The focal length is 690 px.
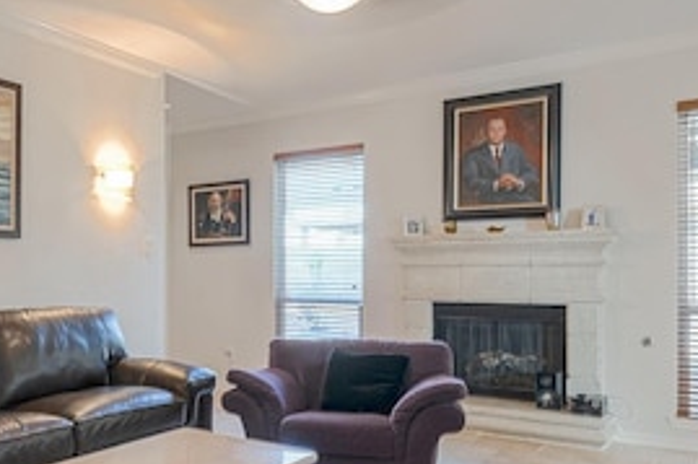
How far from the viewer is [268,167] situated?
6704mm

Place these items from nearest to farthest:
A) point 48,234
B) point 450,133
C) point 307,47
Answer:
point 48,234, point 307,47, point 450,133

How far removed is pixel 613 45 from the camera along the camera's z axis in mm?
5453

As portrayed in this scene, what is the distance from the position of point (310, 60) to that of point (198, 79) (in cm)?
95

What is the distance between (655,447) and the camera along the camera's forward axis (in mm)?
5192

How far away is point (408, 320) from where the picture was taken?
5.96 meters

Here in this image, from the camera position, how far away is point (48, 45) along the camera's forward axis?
14.1 feet

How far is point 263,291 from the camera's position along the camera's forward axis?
21.7 feet

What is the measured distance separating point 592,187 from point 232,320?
3.30 m

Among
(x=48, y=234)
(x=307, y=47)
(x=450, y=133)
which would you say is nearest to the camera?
(x=48, y=234)

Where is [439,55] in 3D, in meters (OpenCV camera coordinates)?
(0.58, -1.26, 5.44)

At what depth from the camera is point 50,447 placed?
2824 mm

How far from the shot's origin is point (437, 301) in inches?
231

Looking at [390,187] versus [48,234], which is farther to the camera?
[390,187]

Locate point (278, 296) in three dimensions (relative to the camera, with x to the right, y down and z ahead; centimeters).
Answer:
(-71, 63, 657)

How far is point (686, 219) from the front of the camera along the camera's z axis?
17.6 ft

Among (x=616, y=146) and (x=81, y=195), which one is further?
(x=616, y=146)

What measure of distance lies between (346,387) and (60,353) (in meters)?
1.65

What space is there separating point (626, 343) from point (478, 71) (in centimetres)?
230

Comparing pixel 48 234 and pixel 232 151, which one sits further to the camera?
pixel 232 151

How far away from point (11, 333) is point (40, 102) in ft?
5.22

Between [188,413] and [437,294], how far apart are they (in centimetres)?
268

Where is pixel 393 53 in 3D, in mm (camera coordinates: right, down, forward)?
(242, -1263, 5297)
